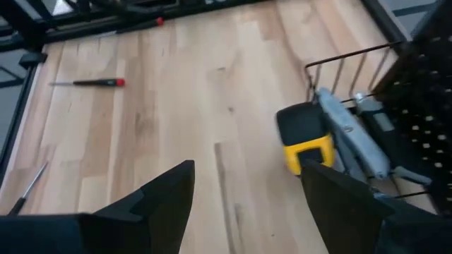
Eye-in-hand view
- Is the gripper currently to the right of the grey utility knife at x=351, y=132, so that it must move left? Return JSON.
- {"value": false}
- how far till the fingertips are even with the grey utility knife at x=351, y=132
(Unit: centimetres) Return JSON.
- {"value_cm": 18.5}
